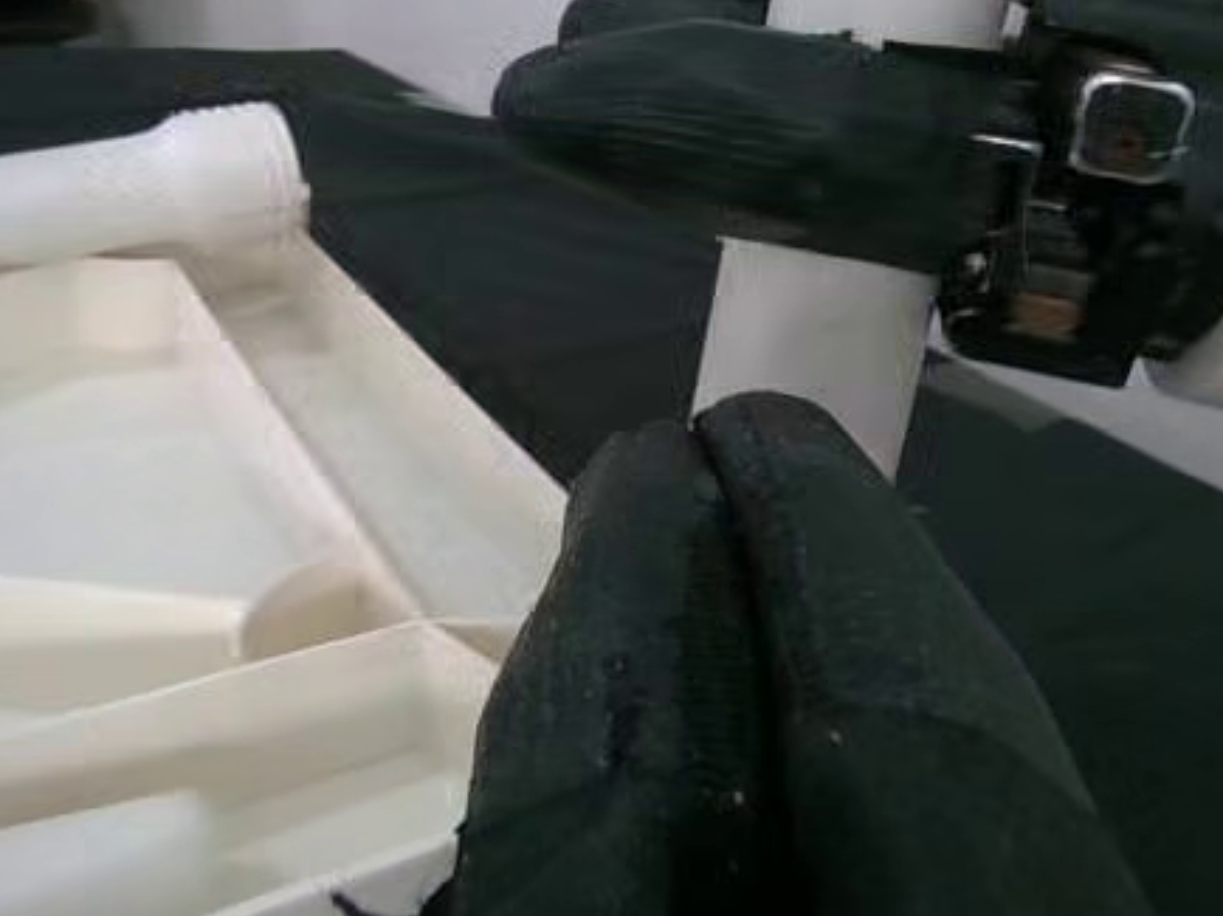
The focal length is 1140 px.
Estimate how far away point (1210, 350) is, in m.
0.153
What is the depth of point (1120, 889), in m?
0.058
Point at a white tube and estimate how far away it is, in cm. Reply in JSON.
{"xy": [215, 178], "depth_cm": 36.9}
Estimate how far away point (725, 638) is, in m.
0.065
